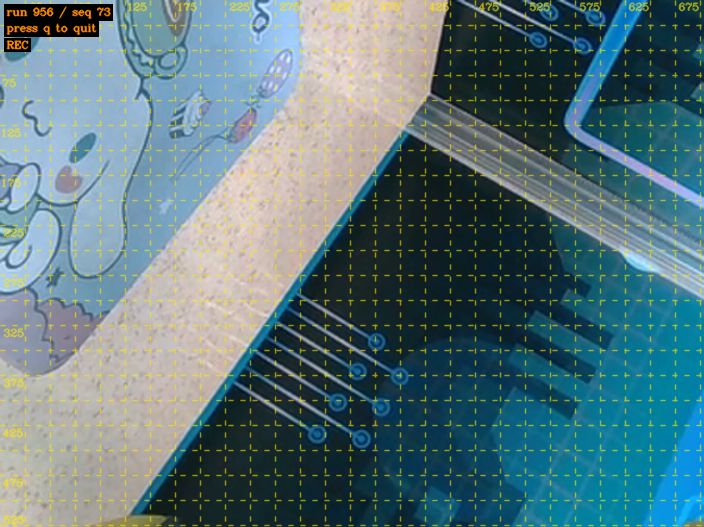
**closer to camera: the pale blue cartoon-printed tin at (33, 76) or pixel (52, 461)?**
the pale blue cartoon-printed tin at (33, 76)

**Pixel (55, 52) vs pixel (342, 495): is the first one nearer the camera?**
yes

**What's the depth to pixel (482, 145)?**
0.819 m

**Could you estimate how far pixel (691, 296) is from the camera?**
0.779 m

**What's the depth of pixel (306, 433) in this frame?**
0.719 m

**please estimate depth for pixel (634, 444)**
0.719 m

